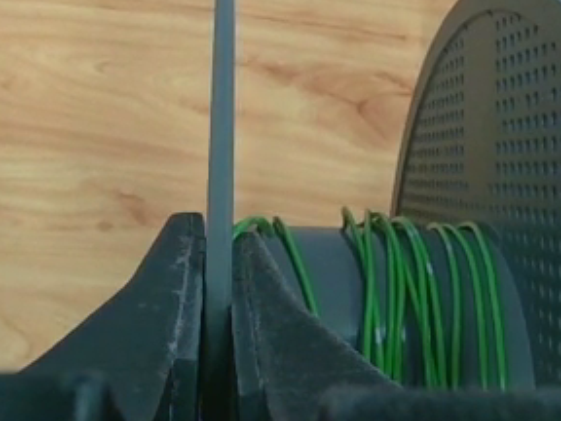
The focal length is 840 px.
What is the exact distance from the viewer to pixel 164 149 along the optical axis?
504mm

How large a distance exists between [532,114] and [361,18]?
0.419 m

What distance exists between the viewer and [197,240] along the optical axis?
13.4 cm

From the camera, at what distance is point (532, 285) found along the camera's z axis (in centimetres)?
16.1

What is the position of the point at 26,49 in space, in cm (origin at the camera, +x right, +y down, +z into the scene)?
(-16.1, -10.1, 51.4)

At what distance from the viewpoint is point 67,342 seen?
0.295 feet

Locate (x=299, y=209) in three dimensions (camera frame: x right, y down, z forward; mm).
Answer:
(10, -1, 504)

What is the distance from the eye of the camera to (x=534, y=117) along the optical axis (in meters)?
0.164

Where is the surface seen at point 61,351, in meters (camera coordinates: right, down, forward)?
(-0.024, 0.015, 0.090)

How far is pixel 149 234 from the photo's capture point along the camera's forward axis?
482 mm

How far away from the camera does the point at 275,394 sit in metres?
0.078

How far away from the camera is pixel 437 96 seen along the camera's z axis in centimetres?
21.8

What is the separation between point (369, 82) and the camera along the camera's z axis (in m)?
0.548

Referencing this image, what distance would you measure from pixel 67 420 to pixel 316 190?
0.477 meters

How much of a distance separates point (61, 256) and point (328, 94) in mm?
196
